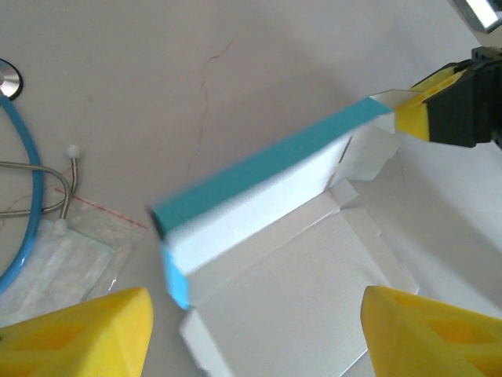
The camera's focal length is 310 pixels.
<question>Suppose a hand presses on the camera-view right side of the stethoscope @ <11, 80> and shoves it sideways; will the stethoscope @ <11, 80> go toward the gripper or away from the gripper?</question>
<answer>away from the gripper</answer>
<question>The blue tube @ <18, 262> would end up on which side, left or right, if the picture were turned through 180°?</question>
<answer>right</answer>
